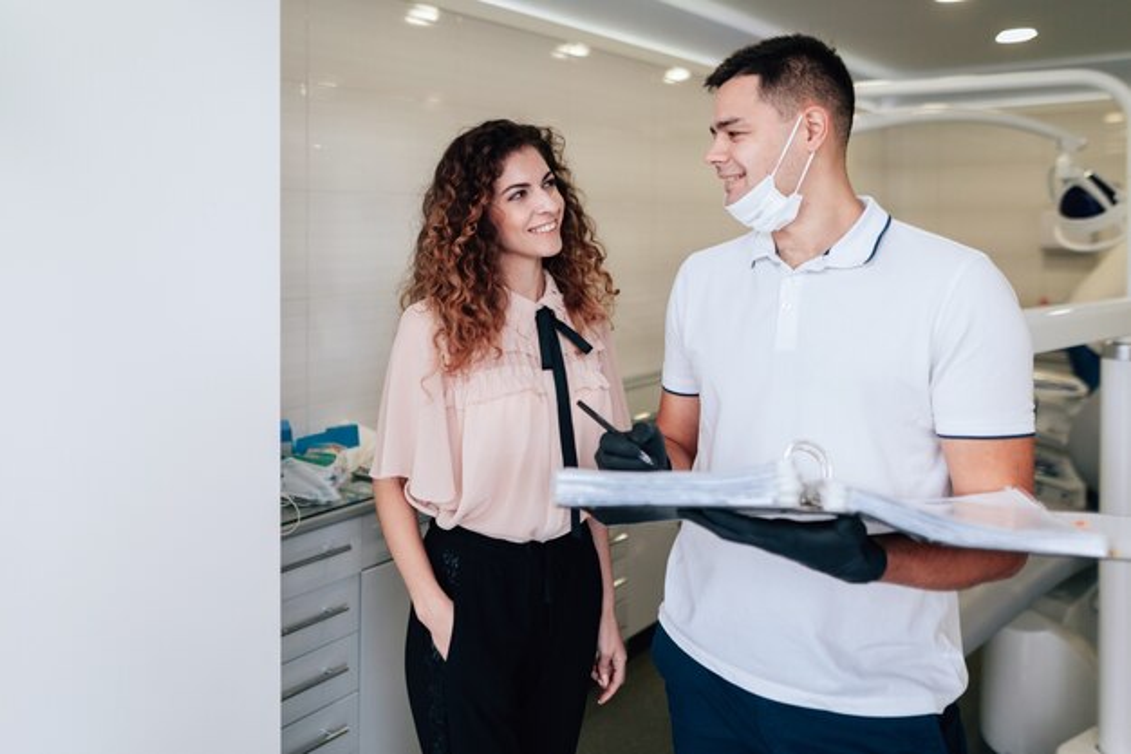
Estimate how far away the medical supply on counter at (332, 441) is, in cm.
286.7
